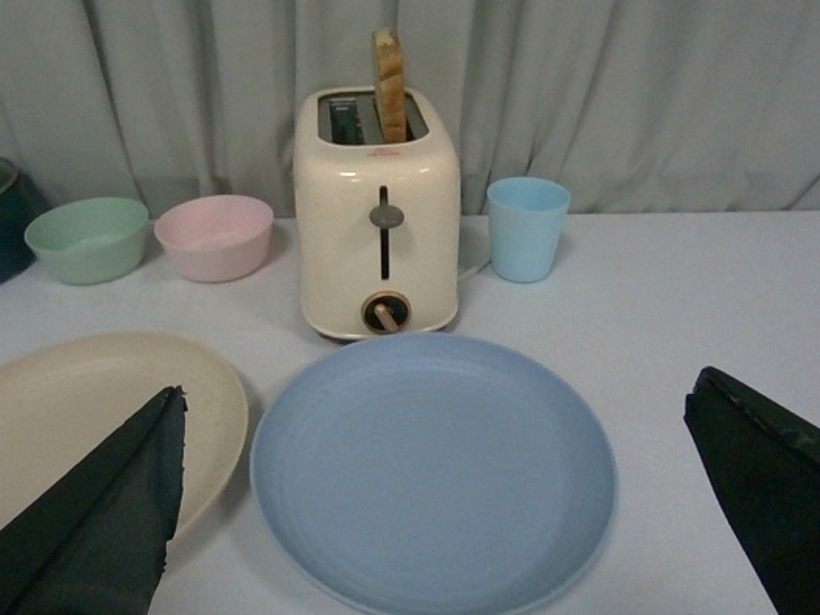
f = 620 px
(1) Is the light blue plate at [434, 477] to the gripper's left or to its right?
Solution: From what I can see, right.
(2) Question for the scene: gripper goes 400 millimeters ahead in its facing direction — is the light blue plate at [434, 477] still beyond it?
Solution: no
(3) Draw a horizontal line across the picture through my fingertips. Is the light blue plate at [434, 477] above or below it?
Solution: The light blue plate at [434, 477] appears below the fingertips in the picture.
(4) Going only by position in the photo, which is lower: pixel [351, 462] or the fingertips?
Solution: In the photo, pixel [351, 462] appears lower than the fingertips.
